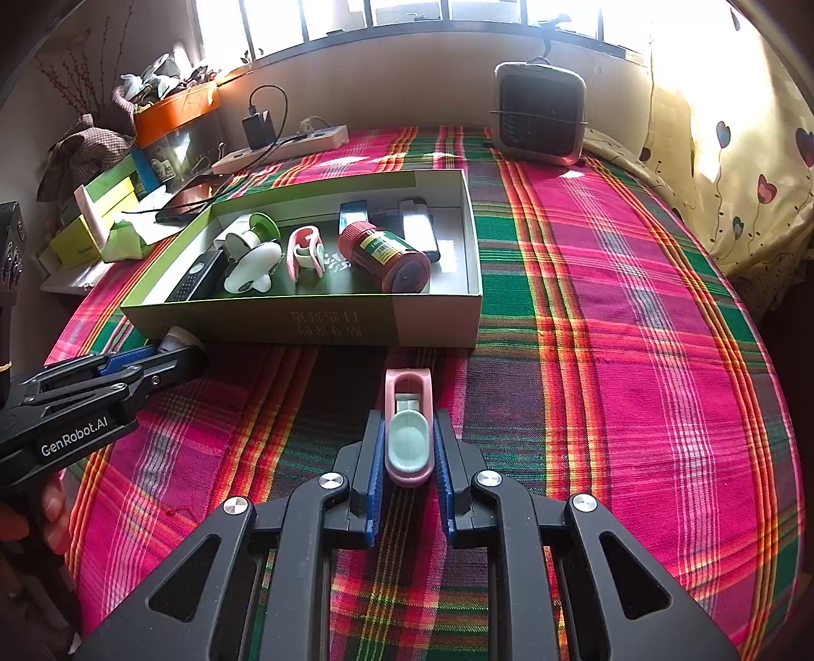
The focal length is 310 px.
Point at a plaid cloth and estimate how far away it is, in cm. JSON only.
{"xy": [617, 375], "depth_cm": 13.3}
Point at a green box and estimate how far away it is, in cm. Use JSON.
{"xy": [442, 315], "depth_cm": 13.7}
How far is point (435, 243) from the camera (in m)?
0.194
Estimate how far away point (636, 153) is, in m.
0.380
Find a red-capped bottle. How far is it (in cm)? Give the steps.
Pixel: (400, 269)
Edges: (370, 276), (398, 236)
Apparent span = sqrt((398 - 370)**2 + (276 - 236)**2) = 49 px
True span ~ 2.6 cm
Depth = focal length * true span / apparent span = 310 * 2.6 / 49 = 16.4 cm
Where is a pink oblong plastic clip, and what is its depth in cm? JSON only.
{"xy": [400, 382], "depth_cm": 11.8}
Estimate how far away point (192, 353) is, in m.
0.142
